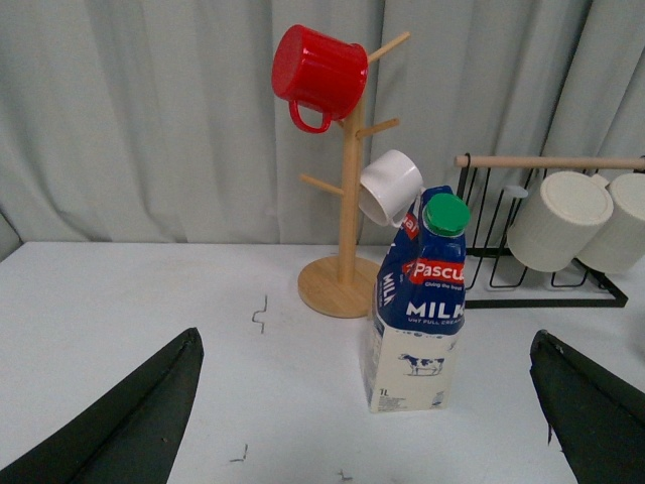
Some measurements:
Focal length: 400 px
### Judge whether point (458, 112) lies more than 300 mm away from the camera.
Yep

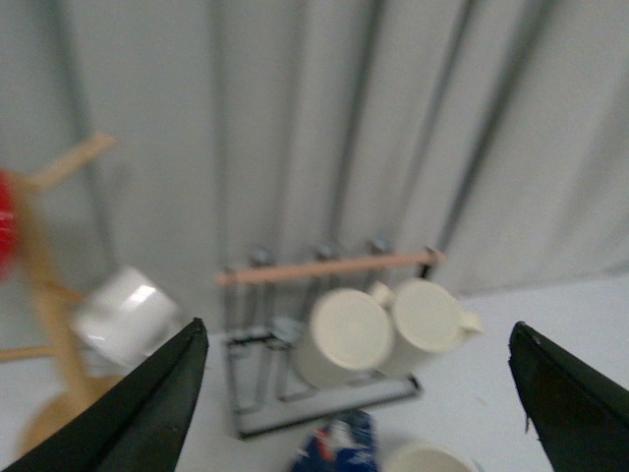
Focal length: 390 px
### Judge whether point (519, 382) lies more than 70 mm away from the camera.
Yep

